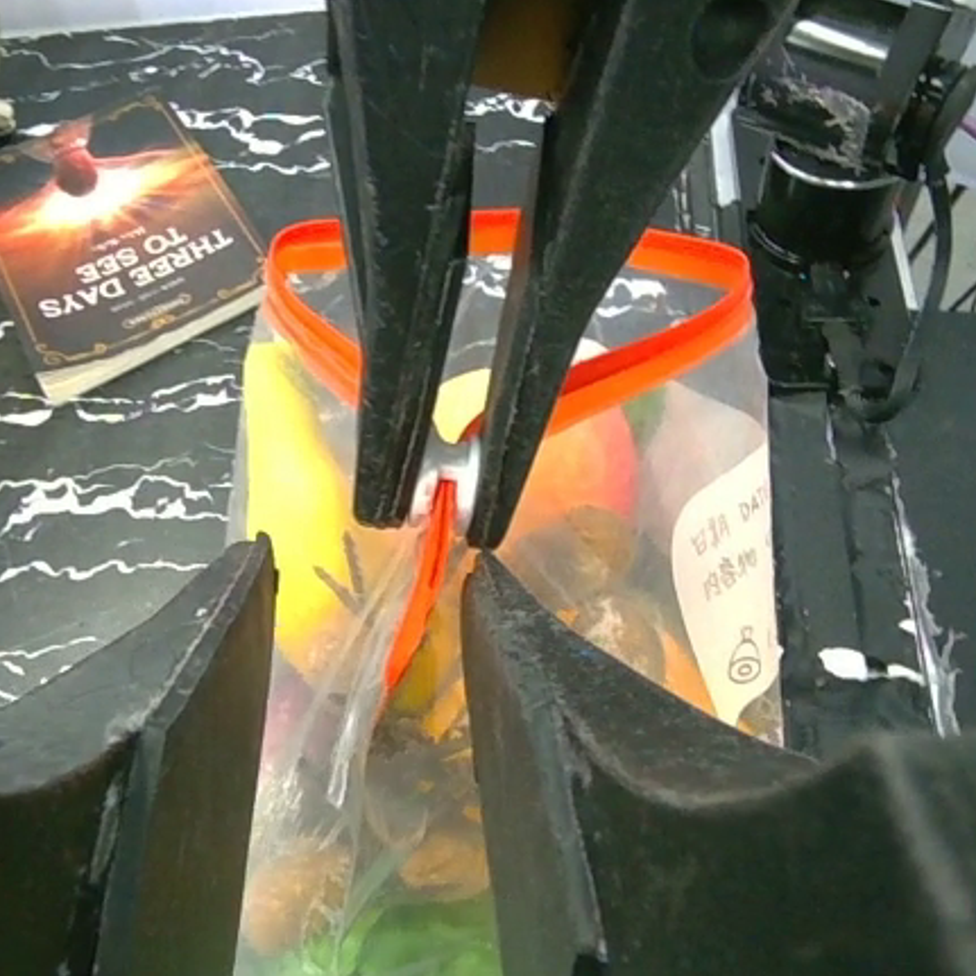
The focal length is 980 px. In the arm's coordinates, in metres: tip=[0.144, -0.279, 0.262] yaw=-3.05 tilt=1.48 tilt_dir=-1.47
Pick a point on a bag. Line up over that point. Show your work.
Bag: pixel (637, 549)
Spot straight below the gripper: (367, 591)
Offset right in the image ≈ 0.049 m
Offset up in the image ≈ 0.030 m
Image right, in the arm's axes = (cos(yaw), sin(yaw)) = (cos(-3.05), sin(-3.05)) = (-0.996, -0.091)
Image up, in the arm's axes = (-sin(yaw), cos(yaw)) = (0.091, -0.996)
Move = offset right * image right + offset up * image up = 0.049 * (-0.996, -0.091) + 0.030 * (0.091, -0.996) = (-0.046, -0.034) m
Target = tip + move = (0.144, -0.279) + (-0.046, -0.034) = (0.098, -0.313) m
Length of the move = sqrt((-0.046)^2 + (-0.034)^2) = 0.057 m
Lined up already (within 0.02 m)? 0.057 >= 0.02, so no
